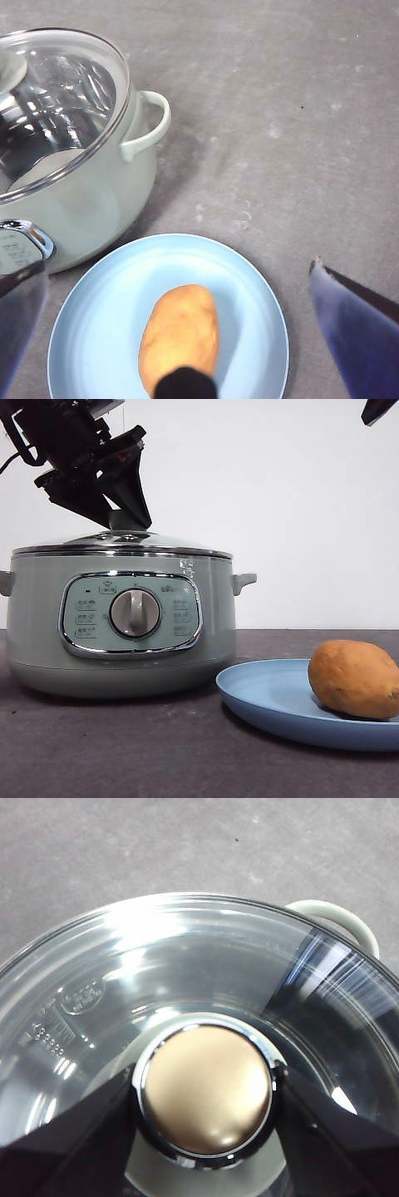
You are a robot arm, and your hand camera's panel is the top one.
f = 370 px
Your fingertips get to the lid located at (48,108) if you move the hand 15.1 cm left, 1.2 cm up and 33.1 cm forward.
Taken left-right from the claw, the steamer located at (99,199) is located 6.9 cm left.
Measured at the fingertips, my distance to the potato located at (179,332) is 16.3 cm.
Looking down the gripper's axis, the fingertips are behind the steamer located at (99,199) by 18.8 cm.
